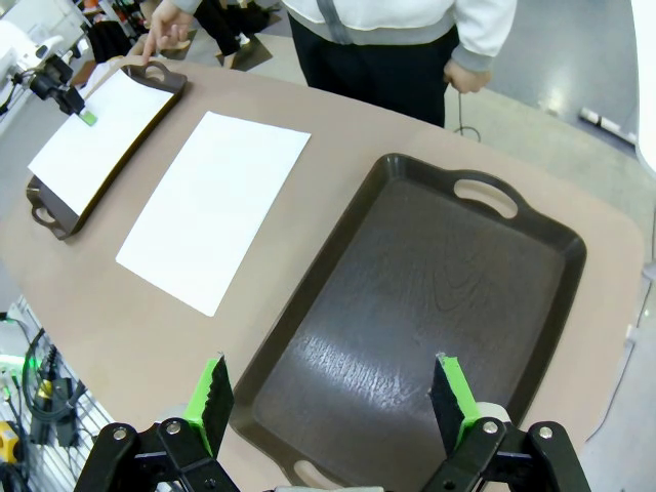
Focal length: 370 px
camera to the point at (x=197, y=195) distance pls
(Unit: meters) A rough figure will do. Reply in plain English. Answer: The distance between the lens and the point at (x=197, y=195) is 0.53 meters.
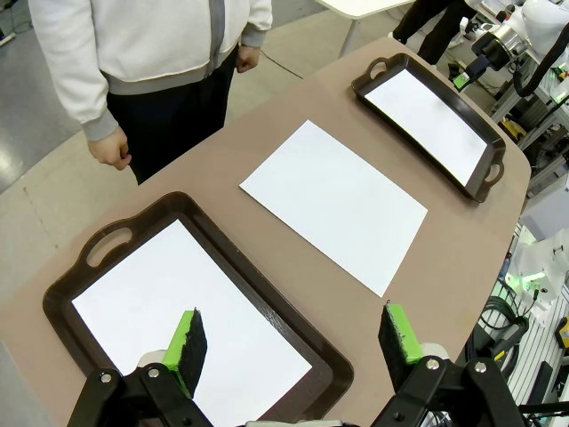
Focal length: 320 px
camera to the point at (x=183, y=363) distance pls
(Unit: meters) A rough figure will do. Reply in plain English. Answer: The distance between the lens and the point at (x=183, y=363) is 0.11 meters.
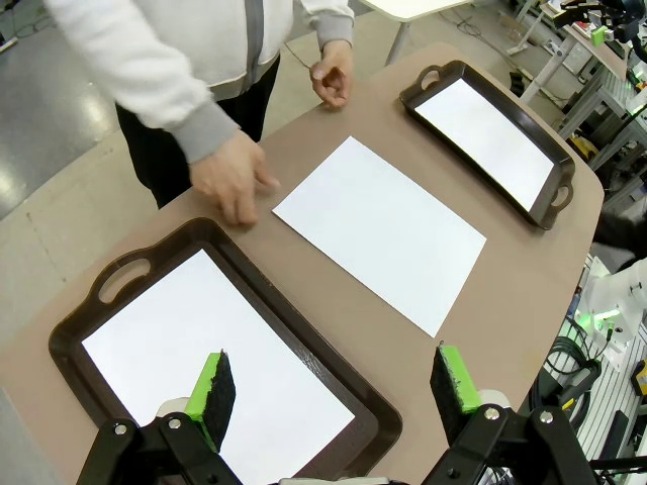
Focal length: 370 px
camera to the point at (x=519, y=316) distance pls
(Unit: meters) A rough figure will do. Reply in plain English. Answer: The distance between the lens and the point at (x=519, y=316) is 0.54 meters.
